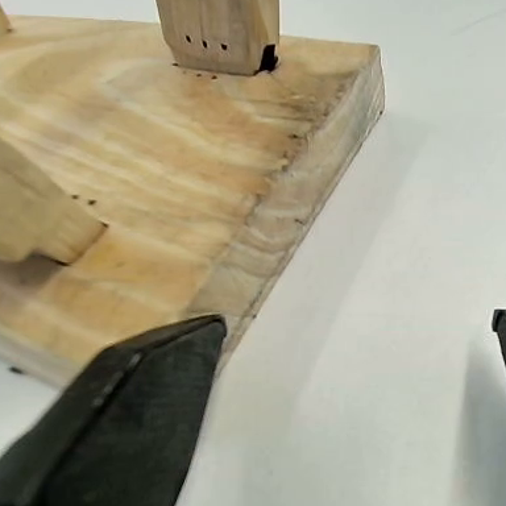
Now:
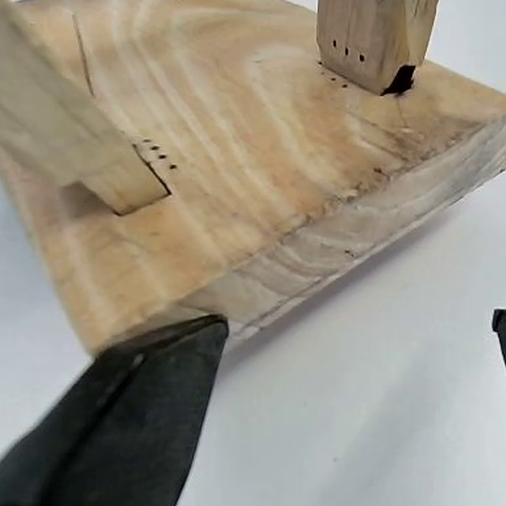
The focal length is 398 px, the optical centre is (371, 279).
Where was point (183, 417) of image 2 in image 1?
on the gripper
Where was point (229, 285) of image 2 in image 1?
moved
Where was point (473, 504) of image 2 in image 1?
out of view
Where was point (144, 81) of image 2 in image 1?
out of view
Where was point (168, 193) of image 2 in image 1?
moved
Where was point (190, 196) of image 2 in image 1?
moved
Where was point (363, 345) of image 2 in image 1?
hidden
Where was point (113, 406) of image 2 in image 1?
on the gripper
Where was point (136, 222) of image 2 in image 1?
moved
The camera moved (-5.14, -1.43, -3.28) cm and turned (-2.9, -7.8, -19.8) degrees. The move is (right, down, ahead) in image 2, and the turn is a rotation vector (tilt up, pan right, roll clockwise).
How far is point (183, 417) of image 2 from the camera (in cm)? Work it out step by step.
Same point in image 1: it moves with the camera, so can't triangulate
Estimated depth: about 7.8 cm
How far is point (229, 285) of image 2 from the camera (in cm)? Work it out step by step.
Same point in image 1: it moved, so can't triangulate
Estimated depth: about 9.8 cm
